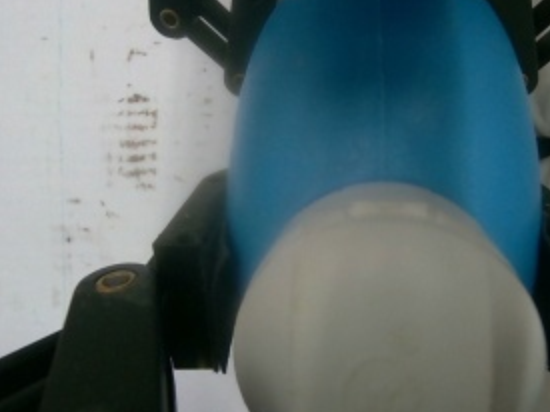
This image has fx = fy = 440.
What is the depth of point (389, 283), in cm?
5.9
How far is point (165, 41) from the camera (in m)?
0.322
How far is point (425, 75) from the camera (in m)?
0.068
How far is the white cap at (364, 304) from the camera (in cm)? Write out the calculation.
Actual size: about 4.1 cm
Edge pixels: (242, 304), (532, 304)
Apparent size = 532 - 242 = 290 px
Depth = focal length * actual size / apparent size = 440 * 4.1 / 290 = 6.2 cm
